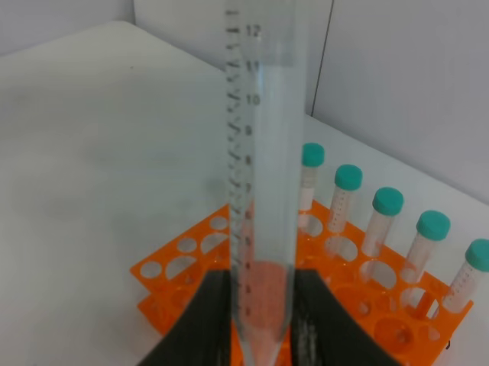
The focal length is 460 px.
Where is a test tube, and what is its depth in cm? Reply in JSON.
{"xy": [433, 224], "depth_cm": 35.2}
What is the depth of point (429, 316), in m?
0.366
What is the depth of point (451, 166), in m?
0.533
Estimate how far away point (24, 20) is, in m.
0.702
